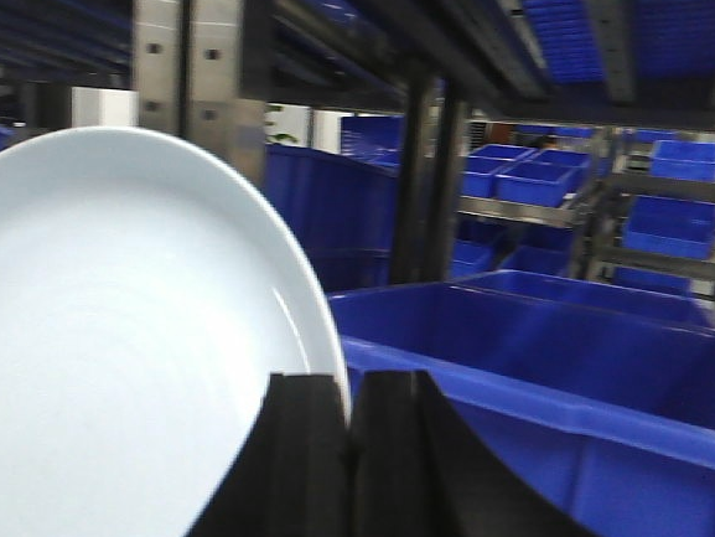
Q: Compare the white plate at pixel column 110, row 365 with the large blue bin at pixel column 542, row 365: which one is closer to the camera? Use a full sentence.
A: Of the white plate at pixel column 110, row 365 and the large blue bin at pixel column 542, row 365, the lower depth value goes to the white plate.
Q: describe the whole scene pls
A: A smooth white round object, like a plate or bowl, fills the left foreground next to dark gripper fingers at the bottom. Behind it is a big blue bin, with more blue bins on metal racks further back. The background is a bit blurry.
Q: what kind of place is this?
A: It looks like a warehouse or storage area with metal racking.
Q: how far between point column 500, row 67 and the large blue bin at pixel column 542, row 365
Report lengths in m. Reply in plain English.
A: Straight-line distance, point column 500, row 67 to the large blue bin at pixel column 542, row 365: 0.437 meters.
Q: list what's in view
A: white round dish-like object, dark gripper, blue bins, metal racks
